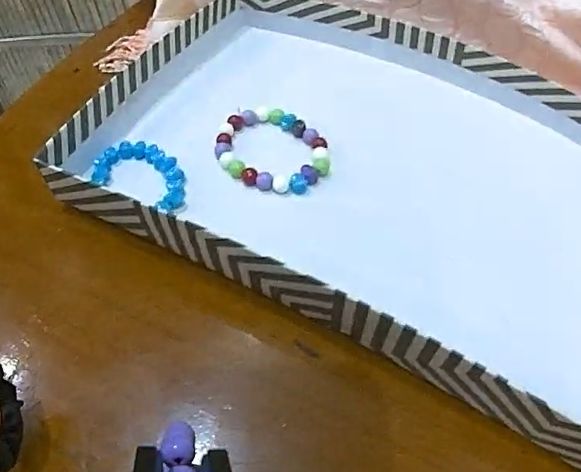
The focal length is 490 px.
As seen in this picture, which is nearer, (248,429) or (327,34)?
(248,429)

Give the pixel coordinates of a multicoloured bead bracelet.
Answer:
(275, 152)

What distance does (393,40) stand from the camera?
1.094 ft

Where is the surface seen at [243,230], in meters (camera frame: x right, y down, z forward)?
(-0.024, -0.003, 0.251)

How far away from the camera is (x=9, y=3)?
0.872m

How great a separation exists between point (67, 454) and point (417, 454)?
150 mm

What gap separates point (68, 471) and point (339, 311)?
0.439 feet

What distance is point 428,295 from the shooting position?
22.8 centimetres

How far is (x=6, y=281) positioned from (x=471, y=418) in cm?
24.8

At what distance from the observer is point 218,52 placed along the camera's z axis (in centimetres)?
35.9

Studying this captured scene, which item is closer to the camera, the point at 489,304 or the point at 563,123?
the point at 489,304

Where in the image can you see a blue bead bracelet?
(140, 172)

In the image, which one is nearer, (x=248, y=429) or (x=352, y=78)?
(x=248, y=429)

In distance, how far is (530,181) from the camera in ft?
0.914

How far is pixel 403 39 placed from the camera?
32.8 centimetres

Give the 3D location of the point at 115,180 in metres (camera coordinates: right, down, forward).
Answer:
(-0.101, -0.035, 0.276)

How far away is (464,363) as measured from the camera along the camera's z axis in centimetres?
17.1

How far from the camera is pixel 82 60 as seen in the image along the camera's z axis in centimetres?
38.9

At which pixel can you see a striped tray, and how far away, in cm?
(355, 303), 18.5 cm

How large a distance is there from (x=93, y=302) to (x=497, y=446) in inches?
8.00
